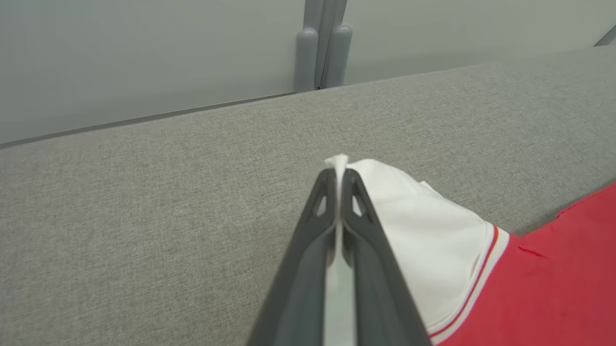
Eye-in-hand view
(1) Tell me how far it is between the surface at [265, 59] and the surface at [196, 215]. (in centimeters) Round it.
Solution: 41 cm
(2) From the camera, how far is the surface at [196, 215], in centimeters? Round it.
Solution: 20 cm
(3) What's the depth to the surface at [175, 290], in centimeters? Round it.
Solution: 18 cm
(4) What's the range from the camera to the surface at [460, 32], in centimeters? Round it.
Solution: 62 cm
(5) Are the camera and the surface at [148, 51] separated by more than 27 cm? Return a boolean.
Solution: true
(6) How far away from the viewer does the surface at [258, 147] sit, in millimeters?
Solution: 236 mm
